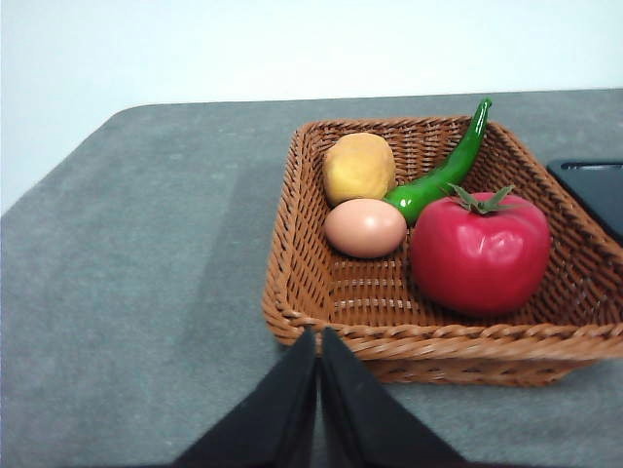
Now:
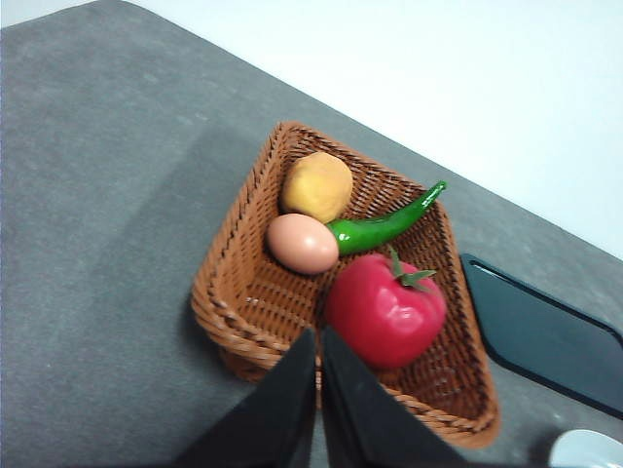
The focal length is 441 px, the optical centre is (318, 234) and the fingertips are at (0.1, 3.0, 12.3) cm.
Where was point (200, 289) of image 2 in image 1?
[269, 310]
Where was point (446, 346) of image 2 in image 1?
[569, 258]
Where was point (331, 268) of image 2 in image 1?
[404, 238]
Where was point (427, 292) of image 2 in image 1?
[514, 209]
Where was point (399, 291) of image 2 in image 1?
[480, 221]
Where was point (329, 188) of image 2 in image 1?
[367, 163]
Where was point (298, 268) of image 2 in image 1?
[372, 253]
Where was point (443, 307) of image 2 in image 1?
[542, 217]
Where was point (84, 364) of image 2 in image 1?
[202, 428]
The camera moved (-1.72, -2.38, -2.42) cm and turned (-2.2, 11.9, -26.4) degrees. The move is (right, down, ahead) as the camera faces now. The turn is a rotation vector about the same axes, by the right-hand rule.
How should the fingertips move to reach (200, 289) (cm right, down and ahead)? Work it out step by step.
Same point in image 1: (269, 310)
Lens distortion: small
Corrected for the turn = (269, 310) rotated by (2.2, -11.9, 26.4) degrees = (150, 244)
Shift in x = 150 - 200 = -50 px
Pixels from centre = 150 - 318 = -168 px
Depth = (focal length * move right - pixels from centre * move ahead) / shift = (441 * (-1.72) - (-168) * (-2.42)) / (-50) = (-758.52 - 406.56) / (-50) = -1165.08 / (-50) = 23.3 cm
Right of the camera = (x - centre x) * depth / focal length = (200 - 318) * 23.3 / 441 = -6.2 cm
Down from the camera = (y - centre y) * depth / focal length = (289 - 234) * 23.3 / 441 = 2.9 cm
From the fingertips = (right, down, depth) - fingertips = (-6.2, 2.9, 23.3) - (0.1, 3.0, 12.3) = (-6.3, -0.1, 11.0) cm
Between the fingers? no
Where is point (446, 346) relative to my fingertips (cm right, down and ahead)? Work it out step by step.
Same point in image 1: (569, 258)
Lens distortion: small
Corrected for the turn = (569, 258) rotated by (2.2, -11.9, 26.4) degrees = (432, 320)
Shift in y = 320 - 346 = -26 px
Pixels from centre = 320 - 234 = 86 px
Depth = (focal length * move down - pixels from centre * move ahead) / shift = (441 * (-2.38) - 86 * (-2.42)) / (-26) = (-1049.58 - (-208.12)) / (-26) = -841.46 / (-26) = 32.4 cm
Right of the camera = (x - centre x) * depth / focal length = (446 - 318) * 32.4 / 441 = 9.4 cm
Down from the camera = (y - centre y) * depth / focal length = (346 - 234) * 32.4 / 441 = 8.2 cm
From the fingertips = (right, down, depth) - fingertips = (9.4, 8.2, 32.4) - (0.1, 3.0, 12.3) = (9.3, 5.2, 20.1) cm
Between the fingers? no
